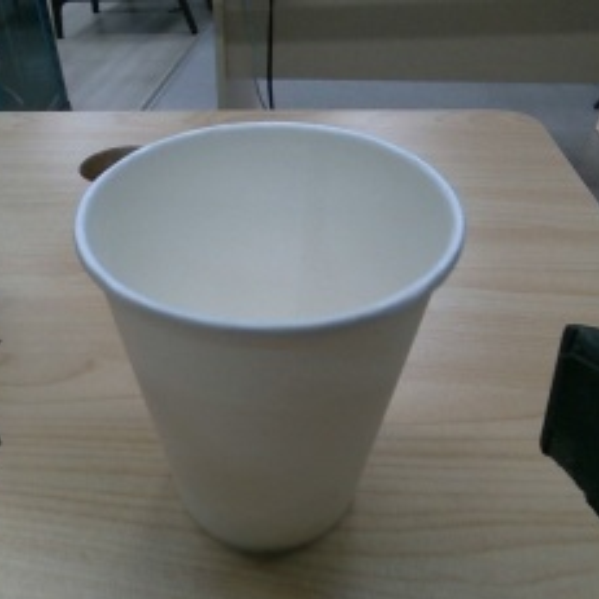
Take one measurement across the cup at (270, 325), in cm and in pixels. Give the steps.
Actual size ≈ 6.5 cm
Edges: (137, 382), (462, 243)
Size in the image = √((462 − 137)² + (382 − 243)²) = 353 px
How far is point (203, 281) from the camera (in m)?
0.15
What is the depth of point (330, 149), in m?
0.14
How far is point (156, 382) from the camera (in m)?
0.11
